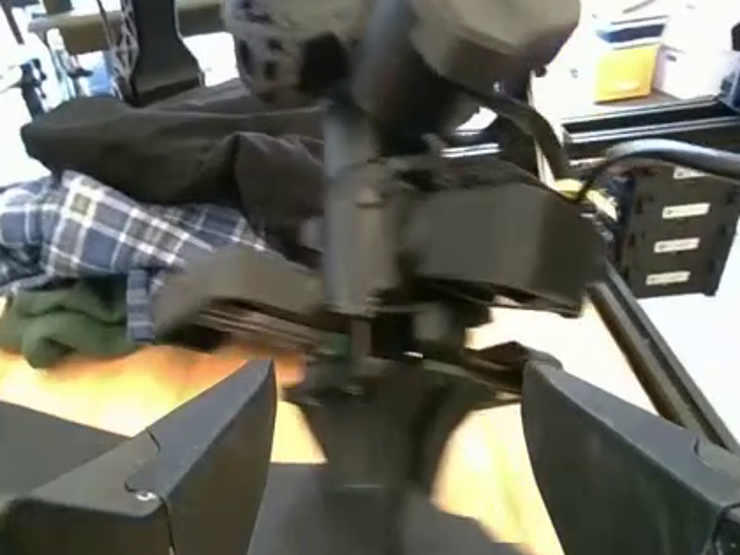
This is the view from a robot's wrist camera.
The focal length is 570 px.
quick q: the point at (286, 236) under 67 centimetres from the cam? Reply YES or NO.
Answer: YES
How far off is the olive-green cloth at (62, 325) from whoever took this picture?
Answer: about 39.1 centimetres
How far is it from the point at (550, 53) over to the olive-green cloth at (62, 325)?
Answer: about 35.9 centimetres
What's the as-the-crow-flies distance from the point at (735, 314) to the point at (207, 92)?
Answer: about 167.9 centimetres
